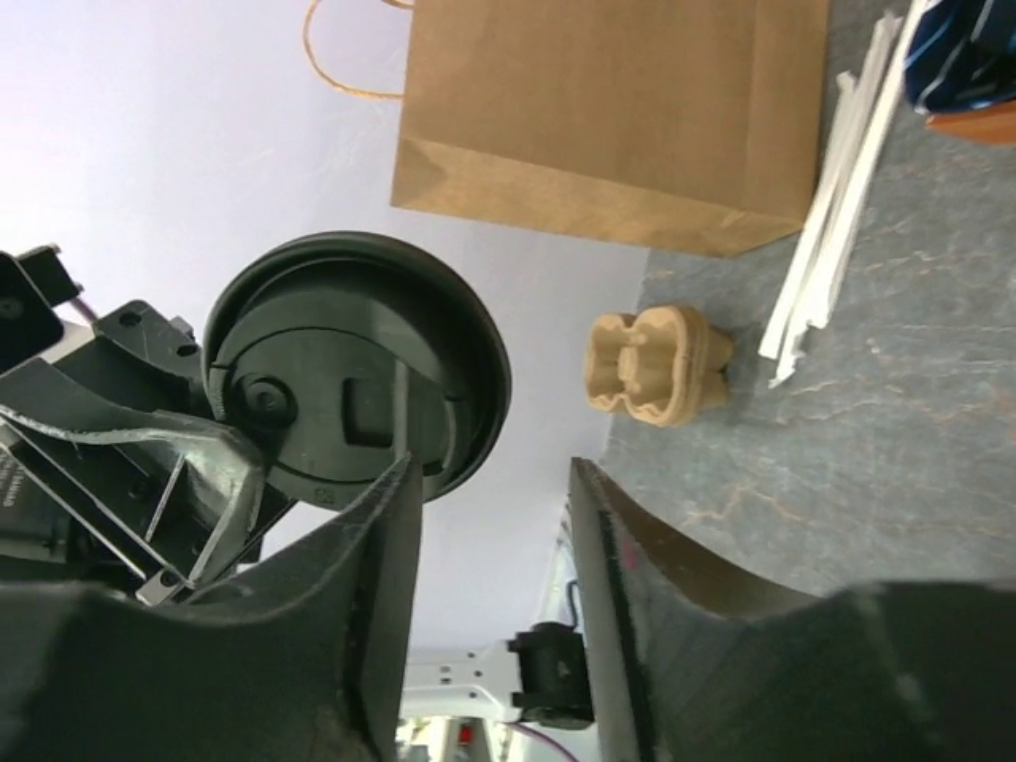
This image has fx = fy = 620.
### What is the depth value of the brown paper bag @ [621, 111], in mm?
422 mm

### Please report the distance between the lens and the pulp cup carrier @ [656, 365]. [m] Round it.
0.60 m

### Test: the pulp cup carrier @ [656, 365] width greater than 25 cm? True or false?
False

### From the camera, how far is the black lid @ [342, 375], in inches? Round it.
6 in

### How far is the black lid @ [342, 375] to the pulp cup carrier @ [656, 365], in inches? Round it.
19 in

